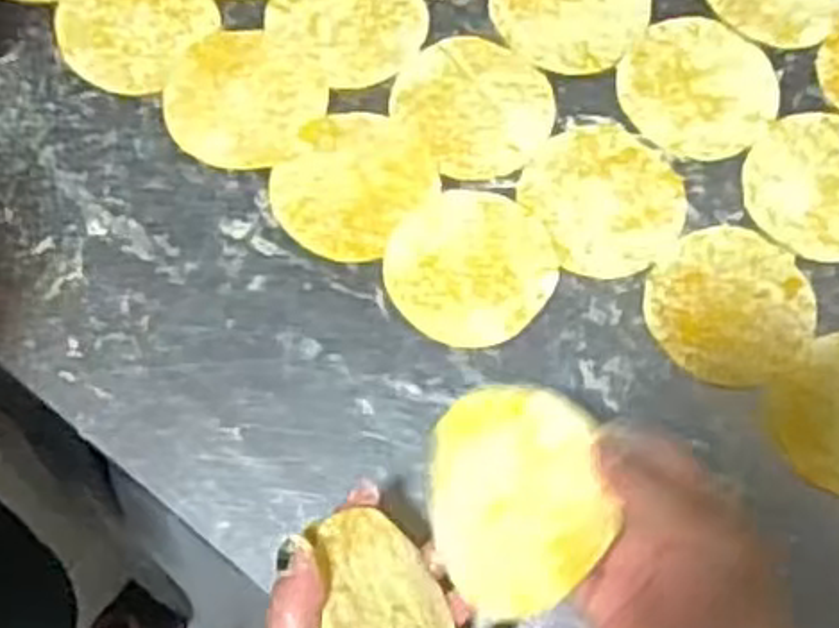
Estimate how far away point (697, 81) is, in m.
0.615
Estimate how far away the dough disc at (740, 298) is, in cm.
58.1
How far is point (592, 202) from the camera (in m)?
0.592
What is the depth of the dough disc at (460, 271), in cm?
57.9
